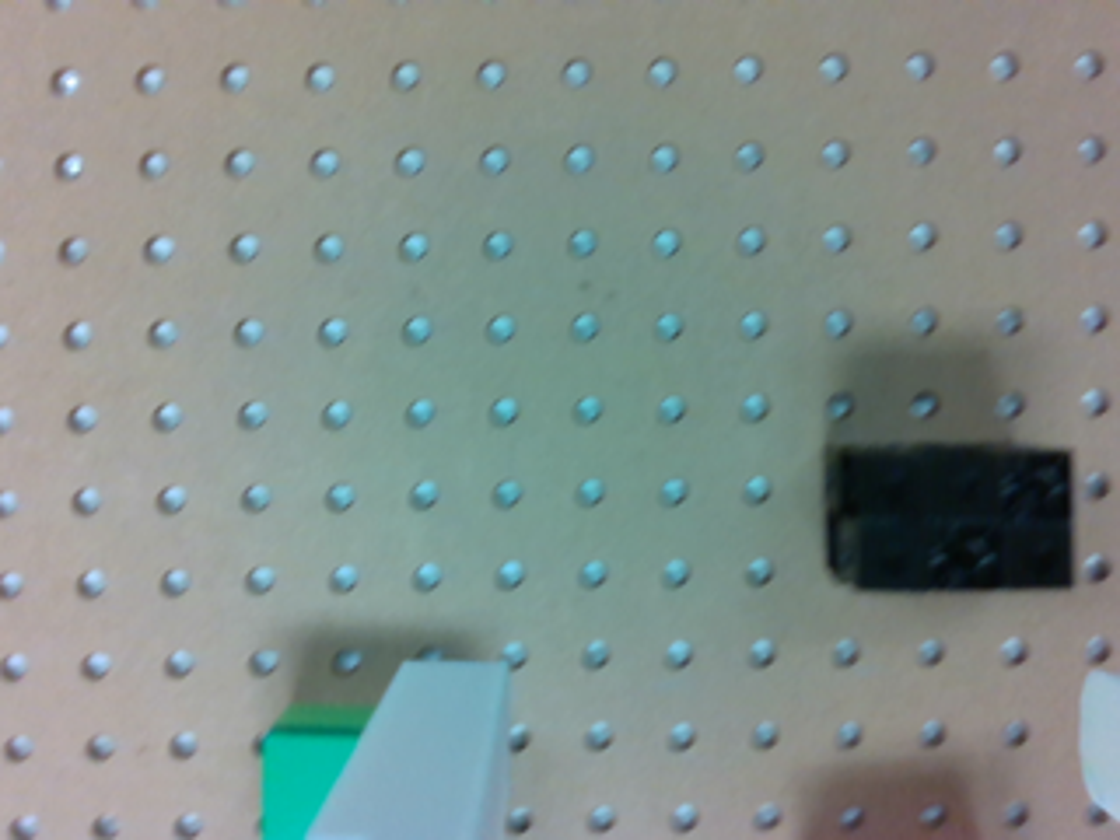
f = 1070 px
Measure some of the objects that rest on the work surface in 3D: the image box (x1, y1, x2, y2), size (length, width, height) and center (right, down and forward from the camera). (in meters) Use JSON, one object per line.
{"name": "black plastic block", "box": [826, 444, 1071, 592], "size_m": [0.059, 0.038, 0.039], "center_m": [0.106, 0.025, 0.306]}

